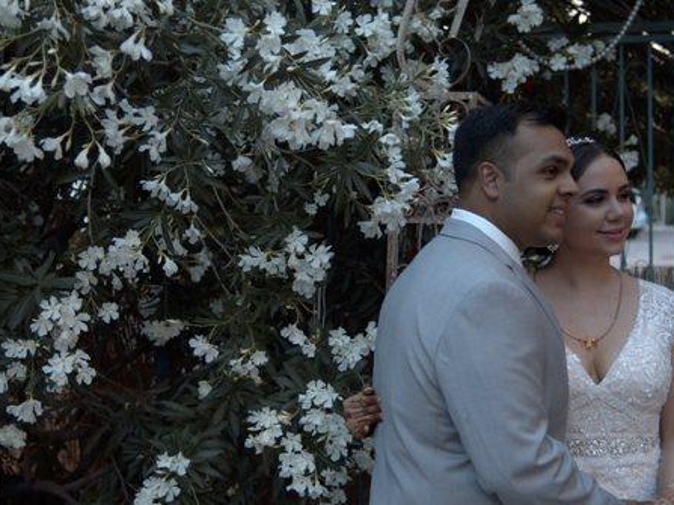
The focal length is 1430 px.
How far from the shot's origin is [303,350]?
3661mm

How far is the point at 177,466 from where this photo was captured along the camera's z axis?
359 cm

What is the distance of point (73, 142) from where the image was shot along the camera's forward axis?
12.5ft

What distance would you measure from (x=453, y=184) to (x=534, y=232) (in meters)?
1.05

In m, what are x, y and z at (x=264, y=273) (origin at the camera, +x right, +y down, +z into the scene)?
(-0.19, 0.05, 3.67)

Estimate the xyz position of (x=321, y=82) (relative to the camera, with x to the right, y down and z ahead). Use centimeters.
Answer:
(-3, -39, 328)

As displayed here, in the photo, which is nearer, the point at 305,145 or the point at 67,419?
the point at 305,145

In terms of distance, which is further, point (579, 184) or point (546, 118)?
point (579, 184)

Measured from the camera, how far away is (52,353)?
11.8 feet

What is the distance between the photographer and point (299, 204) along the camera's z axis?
3757 mm

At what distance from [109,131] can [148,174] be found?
394mm

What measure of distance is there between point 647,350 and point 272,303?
1.00 meters

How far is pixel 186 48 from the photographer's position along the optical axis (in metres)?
3.34

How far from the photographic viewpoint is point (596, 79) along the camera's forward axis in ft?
17.0

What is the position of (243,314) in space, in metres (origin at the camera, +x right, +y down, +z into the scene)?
(-0.24, 0.16, 3.64)

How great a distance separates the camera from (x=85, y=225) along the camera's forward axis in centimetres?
388

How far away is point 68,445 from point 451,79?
5.55 feet

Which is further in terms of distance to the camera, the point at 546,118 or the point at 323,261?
the point at 323,261

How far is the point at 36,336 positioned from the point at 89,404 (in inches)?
21.1

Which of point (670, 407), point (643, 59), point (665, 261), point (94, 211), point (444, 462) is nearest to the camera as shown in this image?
point (444, 462)

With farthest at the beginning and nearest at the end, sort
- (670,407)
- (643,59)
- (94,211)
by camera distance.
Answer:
1. (643,59)
2. (94,211)
3. (670,407)

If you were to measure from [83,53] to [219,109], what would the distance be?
0.39 meters

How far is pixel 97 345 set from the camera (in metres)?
4.30
